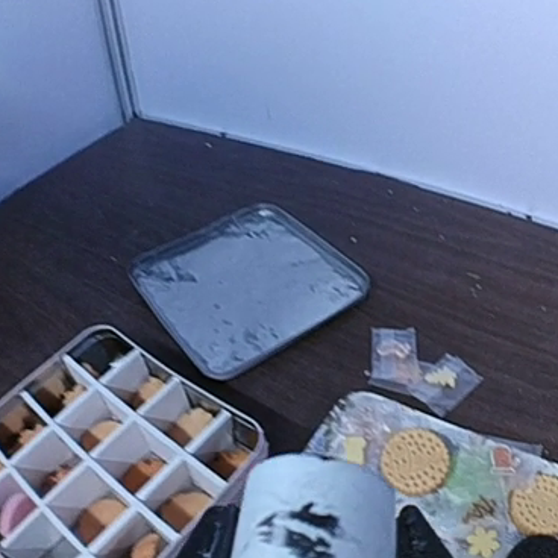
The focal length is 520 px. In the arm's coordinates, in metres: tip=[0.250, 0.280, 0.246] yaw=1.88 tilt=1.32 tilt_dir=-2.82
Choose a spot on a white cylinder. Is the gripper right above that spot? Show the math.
White cylinder: pixel (314, 549)
Spot straight below the gripper: (314, 529)
Error right in the picture ≈ 0.001 m
Error up in the picture ≈ -0.015 m
Picture right, in the arm's axes = (cos(yaw), sin(yaw)) = (cos(1.88), sin(1.88)) = (-0.304, 0.953)
Picture up, in the arm's axes = (-sin(yaw), cos(yaw)) = (-0.953, -0.304)
Move = error right × picture right + error up × picture up = 0.001 × (-0.304, 0.953) + (-0.015) × (-0.953, -0.304) = (0.014, 0.006) m
New position = tip + move = (0.250, 0.280) + (0.014, 0.006) = (0.264, 0.286) m
Length of the move = √(0.014² + 0.006²) = 0.015 m
Lined up (within 0.02 m)? 0.015 < 0.02, so yes
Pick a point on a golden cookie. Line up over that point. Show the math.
Golden cookie: pixel (414, 463)
Spot straight below the gripper: (314, 529)
Error right in the picture ≈ 0.059 m
Error up in the picture ≈ 0.131 m
Picture right, in the arm's axes = (cos(yaw), sin(yaw)) = (cos(1.88), sin(1.88)) = (-0.304, 0.953)
Picture up, in the arm's axes = (-sin(yaw), cos(yaw)) = (-0.953, -0.304)
Move = error right × picture right + error up × picture up = 0.059 × (-0.304, 0.953) + 0.131 × (-0.953, -0.304) = (-0.143, 0.016) m
New position = tip + move = (0.250, 0.280) + (-0.143, 0.016) = (0.107, 0.296) m
Length of the move = √((-0.143)² + 0.016²) = 0.144 m
Already lined up (within 0.02 m)? 0.144 ≥ 0.02, so no
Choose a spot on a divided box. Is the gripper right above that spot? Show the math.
Divided box: pixel (84, 478)
Spot straight below the gripper: (314, 529)
Error right in the picture ≈ -0.160 m
Error up in the picture ≈ 0.105 m
Picture right, in the arm's axes = (cos(yaw), sin(yaw)) = (cos(1.88), sin(1.88)) = (-0.304, 0.953)
Picture up, in the arm's axes = (-sin(yaw), cos(yaw)) = (-0.953, -0.304)
Move = error right × picture right + error up × picture up = -0.160 × (-0.304, 0.953) + 0.105 × (-0.953, -0.304) = (-0.051, -0.184) m
New position = tip + move = (0.250, 0.280) + (-0.051, -0.184) = (0.199, 0.096) m
Length of the move = √((-0.051)² + (-0.184)²) = 0.191 m
Lined up (within 0.02 m)? 0.191 ≥ 0.02, so no
